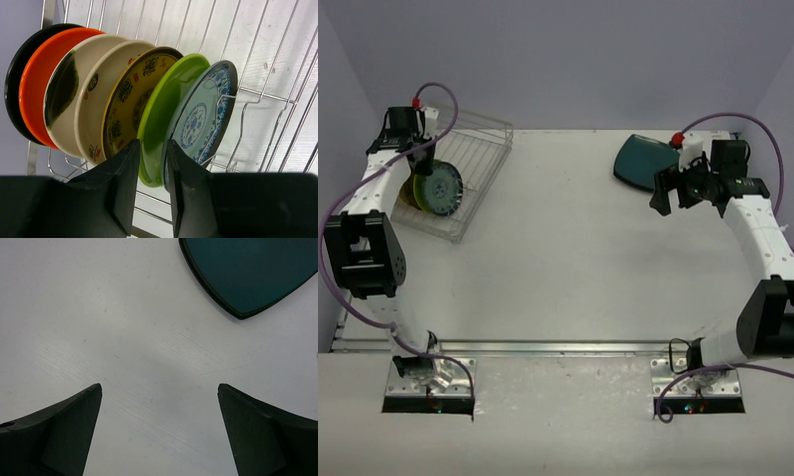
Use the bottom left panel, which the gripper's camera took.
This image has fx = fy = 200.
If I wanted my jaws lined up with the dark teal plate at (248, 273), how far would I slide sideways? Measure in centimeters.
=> 14.1 cm right.
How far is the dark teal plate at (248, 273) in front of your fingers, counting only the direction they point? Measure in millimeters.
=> 221 mm.
